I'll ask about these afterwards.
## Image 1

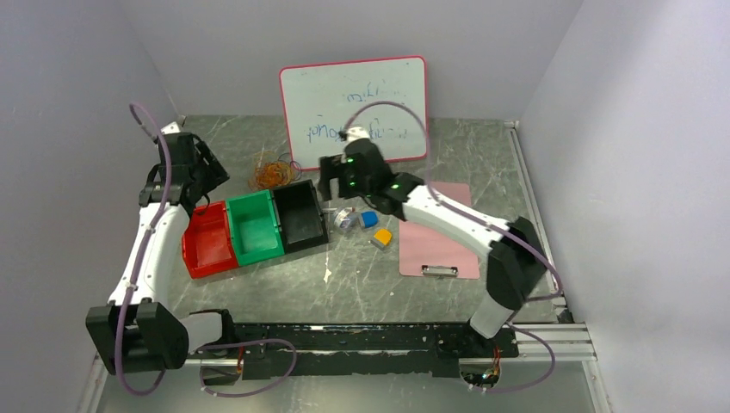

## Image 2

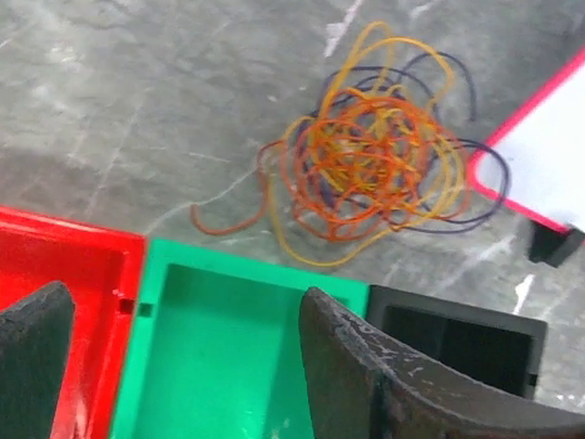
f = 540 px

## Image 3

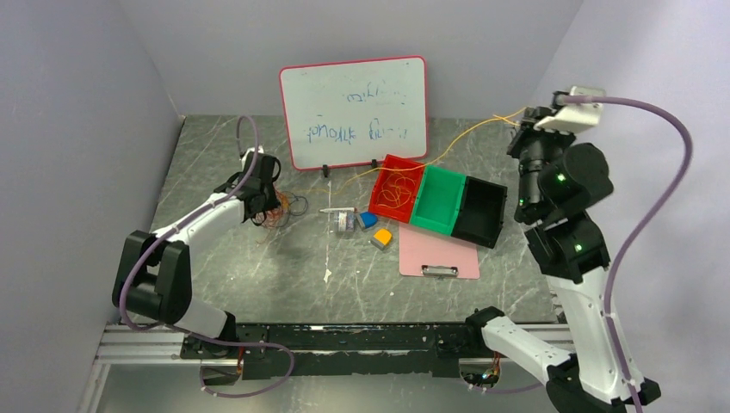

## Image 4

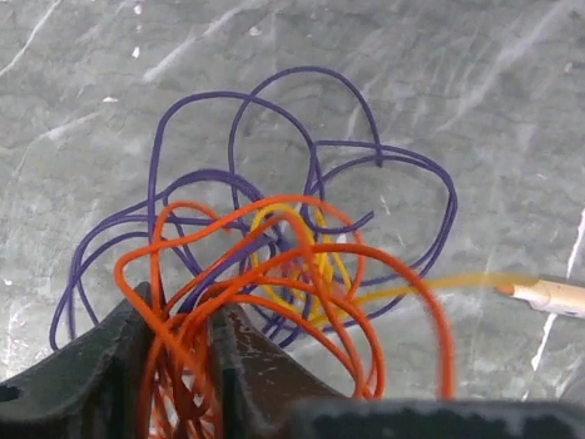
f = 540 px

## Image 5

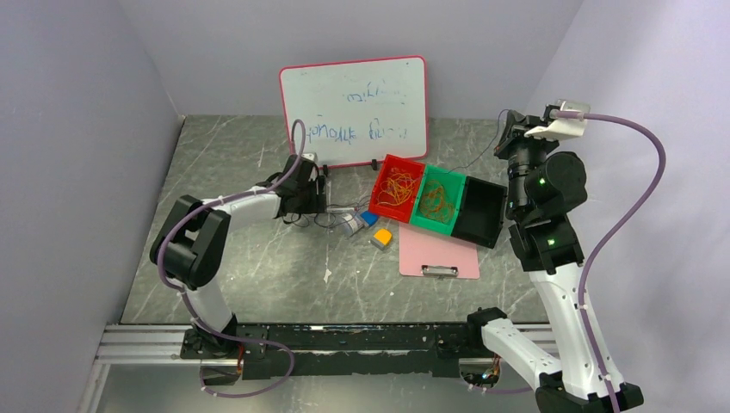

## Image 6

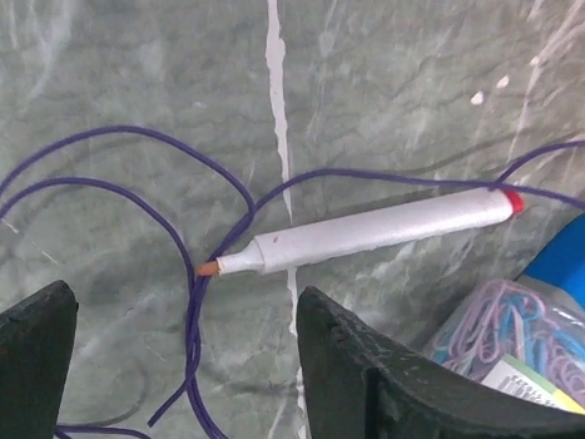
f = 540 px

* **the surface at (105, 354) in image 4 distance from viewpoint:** 3.5 inches.
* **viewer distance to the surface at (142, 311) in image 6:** 6.6 inches.
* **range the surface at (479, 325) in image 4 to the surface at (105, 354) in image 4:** 7.7 inches.
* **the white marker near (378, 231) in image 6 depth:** 7.0 inches.
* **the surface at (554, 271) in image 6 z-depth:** 8.0 inches.
